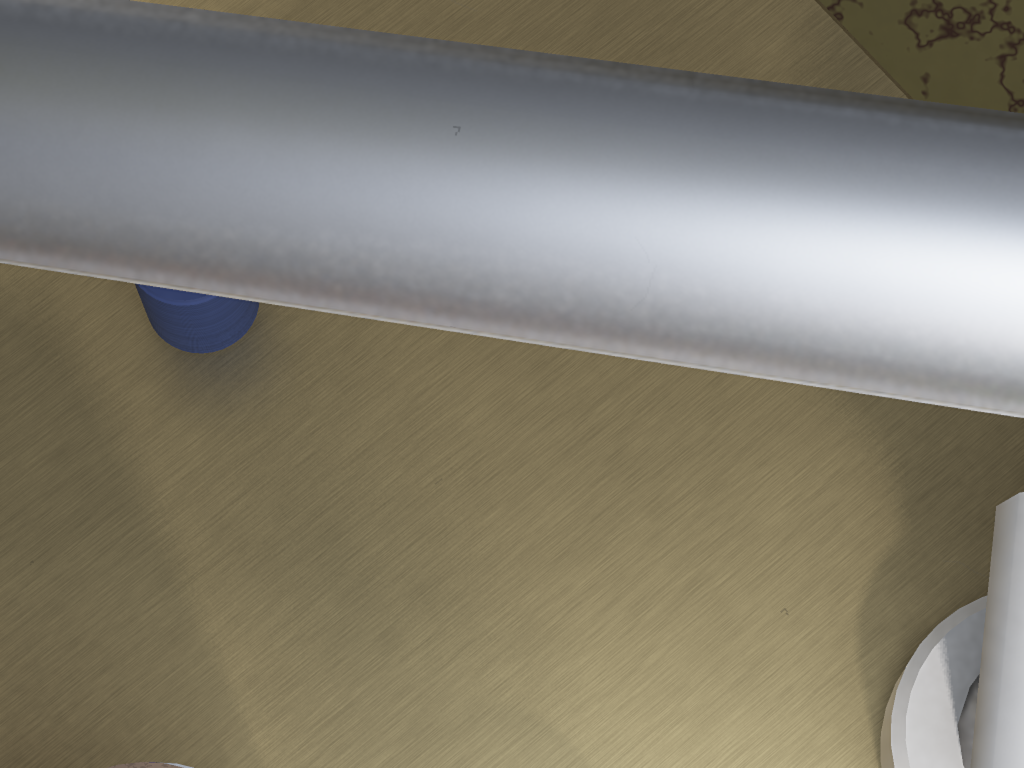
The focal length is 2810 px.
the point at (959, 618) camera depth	0.866 meters.
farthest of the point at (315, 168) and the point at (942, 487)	The point at (942, 487).
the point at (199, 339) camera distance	0.914 meters.
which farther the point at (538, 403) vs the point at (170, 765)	The point at (538, 403).
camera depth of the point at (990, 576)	0.761 meters.
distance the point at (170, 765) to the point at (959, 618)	0.260 meters.
